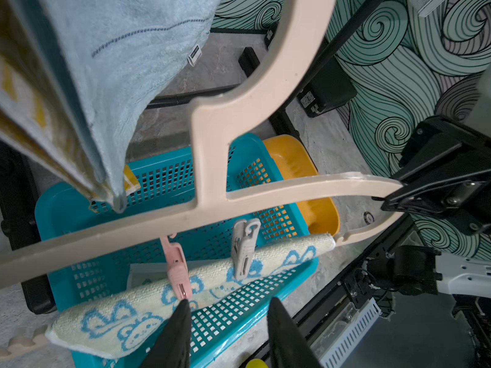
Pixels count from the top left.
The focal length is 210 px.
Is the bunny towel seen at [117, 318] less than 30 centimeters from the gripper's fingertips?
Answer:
Yes
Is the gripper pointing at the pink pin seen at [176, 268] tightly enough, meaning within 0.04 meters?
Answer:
No
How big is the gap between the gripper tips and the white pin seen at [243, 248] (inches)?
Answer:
3.0 inches
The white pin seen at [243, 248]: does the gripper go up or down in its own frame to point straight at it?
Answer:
Down
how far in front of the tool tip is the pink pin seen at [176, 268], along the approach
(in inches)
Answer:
2.2 inches
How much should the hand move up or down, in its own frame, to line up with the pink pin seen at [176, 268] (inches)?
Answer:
Down by 1.5 inches
